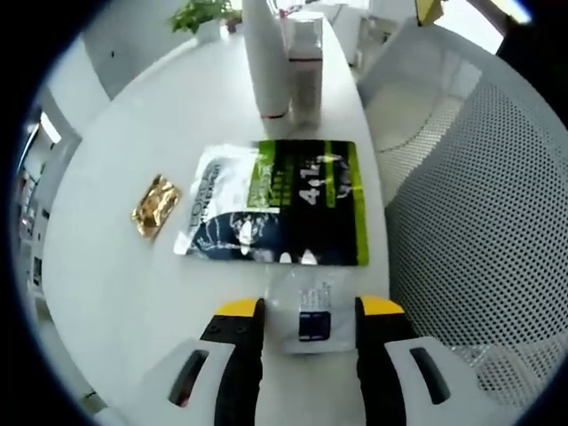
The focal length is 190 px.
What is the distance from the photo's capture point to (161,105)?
0.817 feet

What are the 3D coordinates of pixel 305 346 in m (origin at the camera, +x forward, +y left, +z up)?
(0.109, -0.003, -0.088)

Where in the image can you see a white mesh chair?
[479, 222]

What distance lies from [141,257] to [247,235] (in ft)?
0.40

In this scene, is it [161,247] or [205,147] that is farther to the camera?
[205,147]

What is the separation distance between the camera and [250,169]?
162mm

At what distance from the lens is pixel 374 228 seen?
0.459 ft

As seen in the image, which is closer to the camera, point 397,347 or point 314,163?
point 397,347

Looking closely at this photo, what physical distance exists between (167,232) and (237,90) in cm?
23.1

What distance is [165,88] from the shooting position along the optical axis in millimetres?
291

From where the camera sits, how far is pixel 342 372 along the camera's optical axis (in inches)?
3.90

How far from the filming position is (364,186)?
154 millimetres

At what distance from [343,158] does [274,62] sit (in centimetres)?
10.4

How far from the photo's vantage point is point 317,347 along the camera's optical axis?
0.11 meters

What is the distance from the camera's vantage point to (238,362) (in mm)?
53

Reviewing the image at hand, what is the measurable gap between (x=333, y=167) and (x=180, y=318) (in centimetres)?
18.6

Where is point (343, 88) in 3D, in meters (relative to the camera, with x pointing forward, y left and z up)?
(0.219, -0.061, 0.187)

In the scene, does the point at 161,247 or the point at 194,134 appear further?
the point at 194,134
